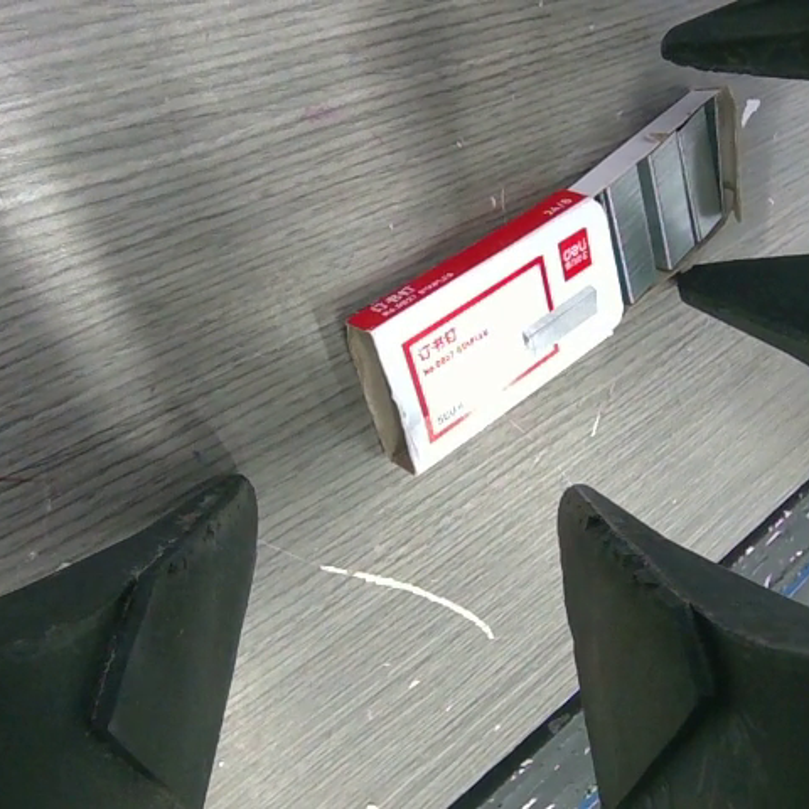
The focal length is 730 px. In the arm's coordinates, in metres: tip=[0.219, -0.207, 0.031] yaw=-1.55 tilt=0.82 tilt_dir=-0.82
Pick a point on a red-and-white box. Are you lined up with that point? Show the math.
Red-and-white box: pixel (479, 329)
Going straight down, the gripper lands at: (343, 461)
Offset right in the image ≈ 0.027 m
Offset up in the image ≈ 0.029 m
Image right, in the arm's axes = (cos(yaw), sin(yaw)) = (cos(-1.55), sin(-1.55)) = (0.021, -1.000)
Image up, in the arm's axes = (-sin(yaw), cos(yaw)) = (1.000, 0.021)
Move = offset right × image right + offset up × image up = 0.027 × (0.021, -1.000) + 0.029 × (1.000, 0.021) = (0.030, -0.026) m
Target = tip + move = (0.219, -0.207) + (0.030, -0.026) = (0.249, -0.233) m
Length of the move = √(0.030² + (-0.026)²) = 0.040 m
Lined up (within 0.02 m)? 0.040 ≥ 0.02, so no
